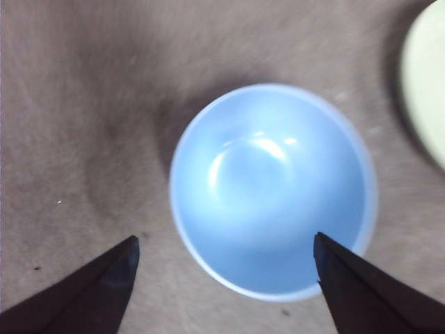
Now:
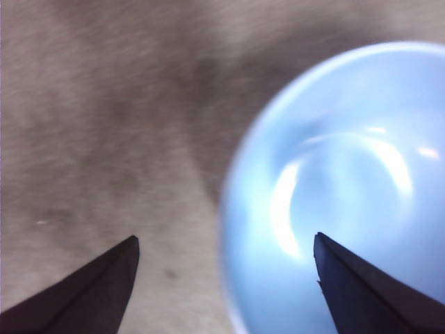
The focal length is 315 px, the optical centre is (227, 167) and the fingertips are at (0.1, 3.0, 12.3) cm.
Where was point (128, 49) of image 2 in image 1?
[117, 95]
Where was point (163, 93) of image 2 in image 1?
[138, 120]
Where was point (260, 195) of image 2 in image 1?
[199, 177]
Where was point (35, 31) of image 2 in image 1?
[60, 84]
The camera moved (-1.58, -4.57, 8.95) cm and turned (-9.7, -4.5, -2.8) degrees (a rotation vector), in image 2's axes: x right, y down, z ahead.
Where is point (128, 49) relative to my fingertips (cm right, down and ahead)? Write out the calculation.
In image 1: (117, 95)
Lens distortion: small, but the parallax is too slight for a reliable depth
Depth ≈ 14.8 cm
Right of the camera = (x - centre x) · depth / focal length = (128 - 227) · 14.8 / 315 = -4.7 cm
Down from the camera = (y - centre y) · depth / focal length = (49 - 167) · 14.8 / 315 = -5.5 cm
Offset = (right, down, depth) - fingertips = (-4.7, -5.5, 14.8) - (0.1, 3.0, 12.3) = (-4.8, -8.5, 2.5) cm
Is that point where the fingertips would close? no
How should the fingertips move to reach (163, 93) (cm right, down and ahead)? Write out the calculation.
In image 1: (138, 120)
Lens distortion: small
Corrected for the turn = (138, 120) rotated by (9.7, 4.5, 2.8) degrees = (165, 61)
Parallax in y = 61 - 93 = -32 px
Pixels from centre = 61 - 167 = -106 px
Depth = (focal length · move down - pixels from centre · move ahead) / parallax = (315 · (-4.57) - (-106) · 8.95) / (-32) = (-1439.55 - (-948.7)) / (-32) = -490.85 / (-32) = 15.3 cm
Right of the camera = (x - centre x) · depth / focal length = (163 - 227) · 15.3 / 315 = -3.1 cm
Down from the camera = (y - centre y) · depth / focal length = (93 - 167) · 15.3 / 315 = -3.6 cm
Offset = (right, down, depth) - fingertips = (-3.1, -3.6, 15.3) - (0.1, 3.0, 12.3) = (-3.2, -6.6, 3.0) cm
Is that point where the fingertips would close? no
